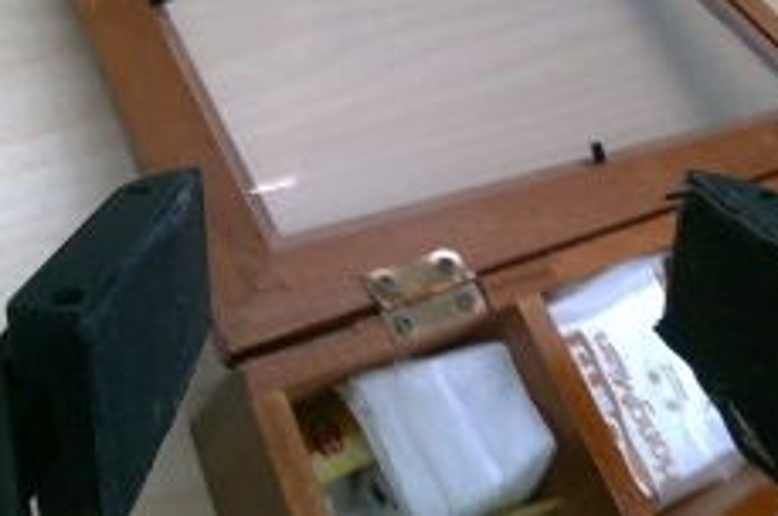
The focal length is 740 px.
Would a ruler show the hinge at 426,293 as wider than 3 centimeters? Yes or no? No.
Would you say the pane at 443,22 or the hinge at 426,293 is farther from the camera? I think the pane.
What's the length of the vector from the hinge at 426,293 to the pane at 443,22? I get 14.6 centimeters.
